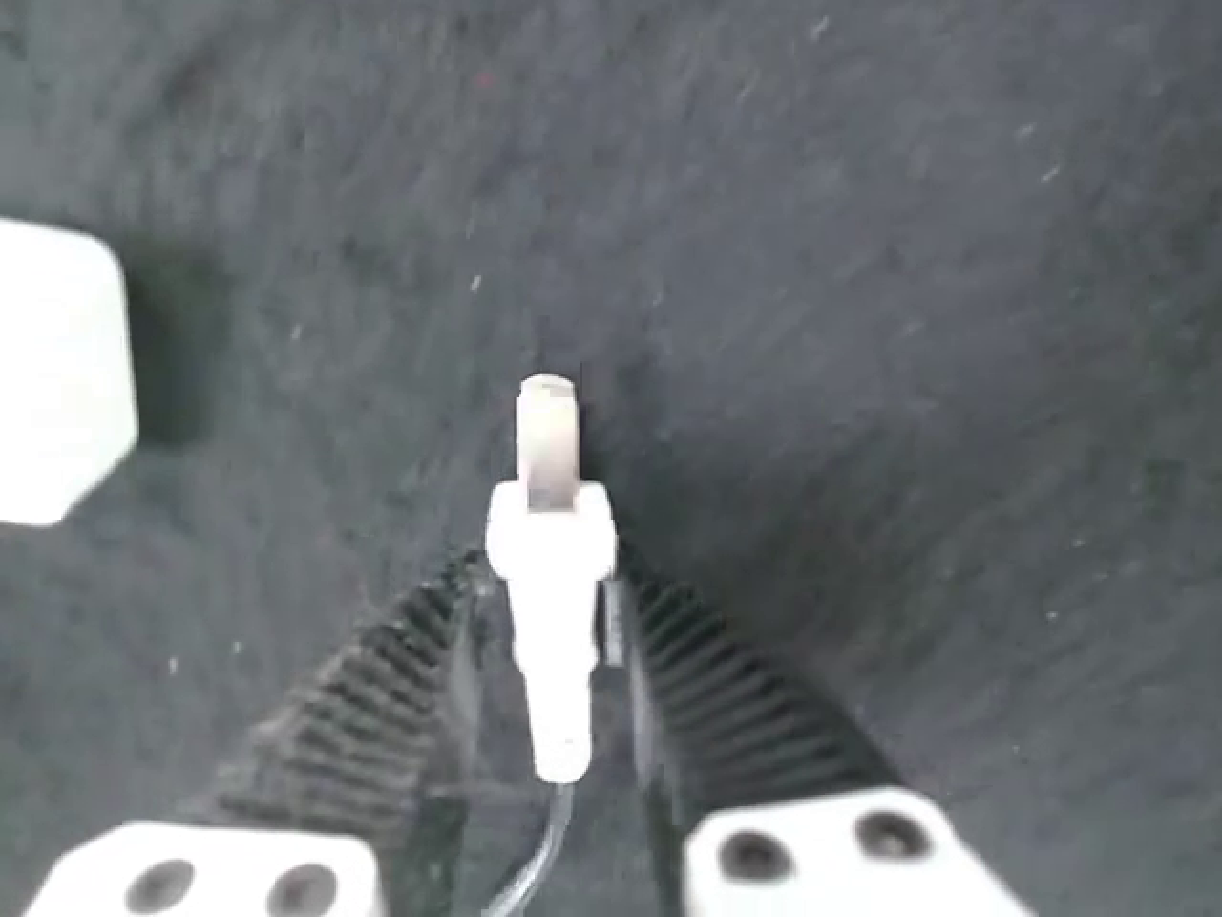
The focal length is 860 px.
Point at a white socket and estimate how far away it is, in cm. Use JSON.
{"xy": [58, 392], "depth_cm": 9.7}
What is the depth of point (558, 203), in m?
0.102
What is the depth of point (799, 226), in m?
0.103
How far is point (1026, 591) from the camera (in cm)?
12.2
